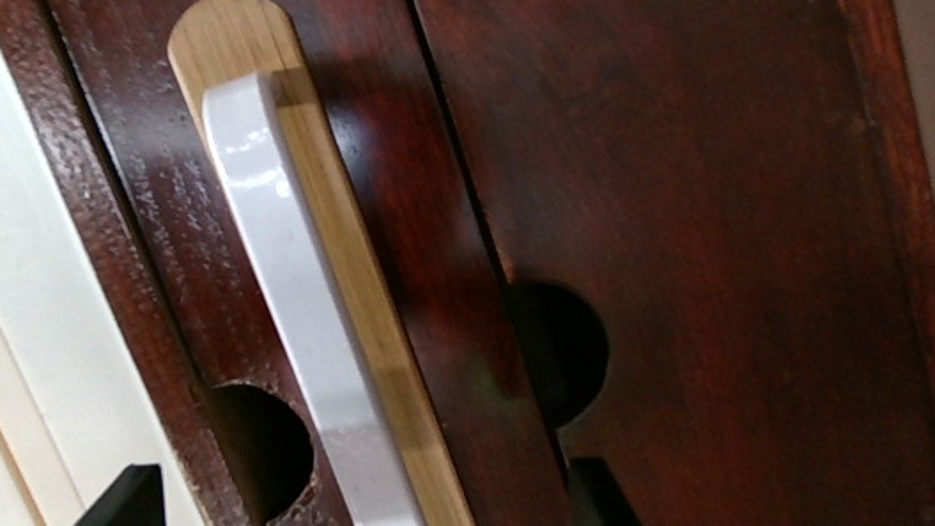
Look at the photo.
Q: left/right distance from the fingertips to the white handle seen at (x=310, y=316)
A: 9 mm to the left
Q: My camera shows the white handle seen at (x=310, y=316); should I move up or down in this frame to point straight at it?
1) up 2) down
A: 1
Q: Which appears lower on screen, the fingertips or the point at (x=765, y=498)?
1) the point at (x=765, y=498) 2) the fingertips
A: 1
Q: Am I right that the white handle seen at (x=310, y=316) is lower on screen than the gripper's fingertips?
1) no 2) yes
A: 1
